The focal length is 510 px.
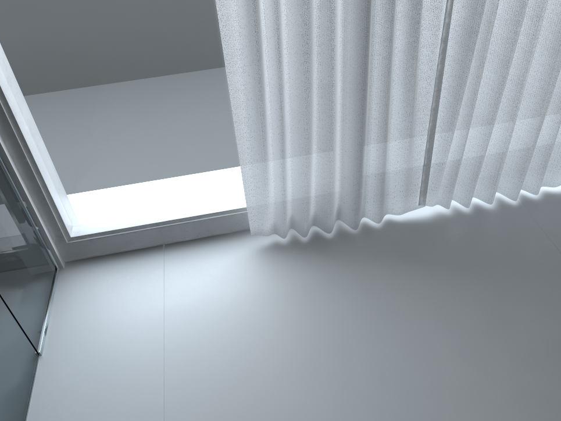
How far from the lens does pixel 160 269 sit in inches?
69.4

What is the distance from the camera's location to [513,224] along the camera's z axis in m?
1.80

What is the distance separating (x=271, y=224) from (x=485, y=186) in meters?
0.78

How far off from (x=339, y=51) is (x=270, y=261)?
736mm

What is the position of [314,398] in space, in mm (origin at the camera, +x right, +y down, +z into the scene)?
(91, 493, 1405)

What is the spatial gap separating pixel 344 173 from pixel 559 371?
817mm

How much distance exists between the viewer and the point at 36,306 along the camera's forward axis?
5.17 feet

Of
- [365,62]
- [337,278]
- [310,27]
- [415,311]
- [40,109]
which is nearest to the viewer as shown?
[310,27]

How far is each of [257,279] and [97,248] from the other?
0.57 meters

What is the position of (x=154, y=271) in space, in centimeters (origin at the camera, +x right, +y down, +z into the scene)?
(-42, 20, 176)

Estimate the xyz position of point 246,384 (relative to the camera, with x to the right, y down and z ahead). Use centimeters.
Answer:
(-9, 47, 145)

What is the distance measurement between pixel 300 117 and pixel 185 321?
28.1 inches

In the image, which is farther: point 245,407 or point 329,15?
point 245,407

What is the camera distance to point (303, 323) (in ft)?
5.15

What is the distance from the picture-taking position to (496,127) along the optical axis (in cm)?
167

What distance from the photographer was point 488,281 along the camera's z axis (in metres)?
1.63

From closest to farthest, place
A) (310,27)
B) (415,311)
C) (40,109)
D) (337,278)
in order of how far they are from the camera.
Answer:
1. (310,27)
2. (40,109)
3. (415,311)
4. (337,278)

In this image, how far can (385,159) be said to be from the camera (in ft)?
5.38

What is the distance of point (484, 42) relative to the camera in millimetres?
1413

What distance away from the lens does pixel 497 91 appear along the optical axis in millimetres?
1519

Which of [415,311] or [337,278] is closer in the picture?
[415,311]

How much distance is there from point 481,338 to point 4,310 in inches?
51.2
